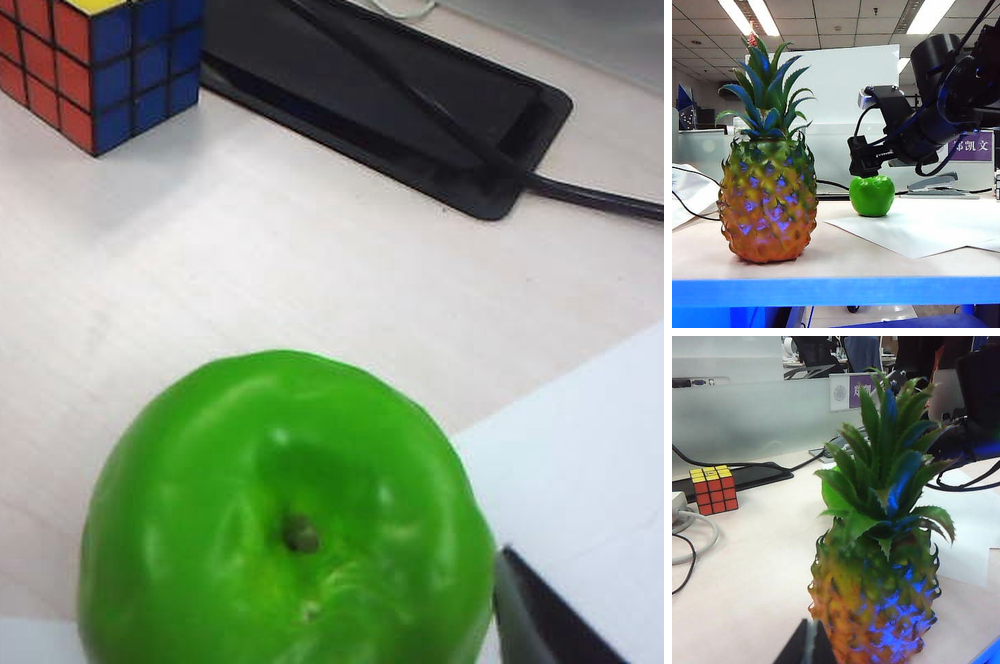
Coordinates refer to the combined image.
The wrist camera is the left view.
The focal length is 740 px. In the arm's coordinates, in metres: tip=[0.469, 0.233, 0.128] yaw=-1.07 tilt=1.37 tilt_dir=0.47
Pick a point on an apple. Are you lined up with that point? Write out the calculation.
Apple: at (290, 533)
Going straight down, the gripper lands at: (192, 634)
Error right in the picture ≈ 0.015 m
Error up in the picture ≈ 0.017 m
Picture right, in the arm's axes = (cos(yaw), sin(yaw)) = (cos(-1.07), sin(-1.07)) = (0.480, -0.877)
Picture up, in the arm's axes = (-sin(yaw), cos(yaw)) = (0.877, 0.480)
Move = error right × picture right + error up × picture up = 0.015 × (0.480, -0.877) + 0.017 × (0.877, 0.480) = (0.022, -0.005) m
Target = tip + move = (0.469, 0.233) + (0.022, -0.005) = (0.491, 0.228) m
Length of the move = √(0.022² + (-0.005)²) = 0.023 m
Lined up (within 0.02 m)? 0.023 ≥ 0.02, so no
